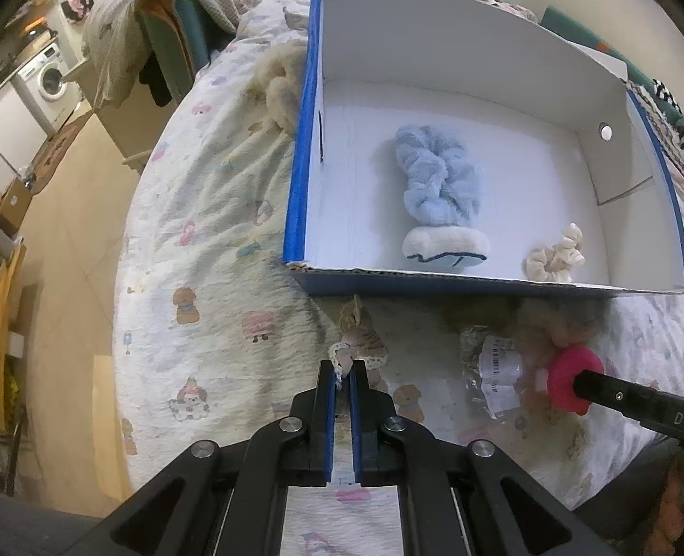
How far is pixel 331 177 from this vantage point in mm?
226

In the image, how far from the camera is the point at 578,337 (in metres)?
0.165

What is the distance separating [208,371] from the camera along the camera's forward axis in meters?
0.175

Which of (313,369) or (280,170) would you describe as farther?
(280,170)

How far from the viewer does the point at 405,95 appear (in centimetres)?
24.1

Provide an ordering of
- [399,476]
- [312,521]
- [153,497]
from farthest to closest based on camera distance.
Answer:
[312,521] → [399,476] → [153,497]

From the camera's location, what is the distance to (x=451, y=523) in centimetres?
3.8

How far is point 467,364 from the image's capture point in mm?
183

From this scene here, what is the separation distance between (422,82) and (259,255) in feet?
0.777

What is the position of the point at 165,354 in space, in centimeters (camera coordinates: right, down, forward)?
(-12.8, 5.4, 17.3)

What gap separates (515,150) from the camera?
23.6cm

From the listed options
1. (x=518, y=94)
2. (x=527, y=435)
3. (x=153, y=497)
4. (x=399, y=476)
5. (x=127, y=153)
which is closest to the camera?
(x=153, y=497)

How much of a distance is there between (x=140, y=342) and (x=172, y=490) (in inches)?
6.62

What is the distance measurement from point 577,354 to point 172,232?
34.2 centimetres

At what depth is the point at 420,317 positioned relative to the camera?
0.643 feet

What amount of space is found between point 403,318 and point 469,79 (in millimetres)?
251

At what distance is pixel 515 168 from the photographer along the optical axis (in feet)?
0.762

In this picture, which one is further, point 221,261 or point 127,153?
point 127,153

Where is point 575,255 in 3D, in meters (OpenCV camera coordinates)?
(0.206, -0.023, 0.189)

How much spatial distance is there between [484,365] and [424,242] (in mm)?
94

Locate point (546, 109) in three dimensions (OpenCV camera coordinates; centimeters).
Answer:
(24.0, -20.3, 22.9)

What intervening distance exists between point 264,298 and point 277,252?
36 millimetres

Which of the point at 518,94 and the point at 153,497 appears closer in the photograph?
the point at 153,497
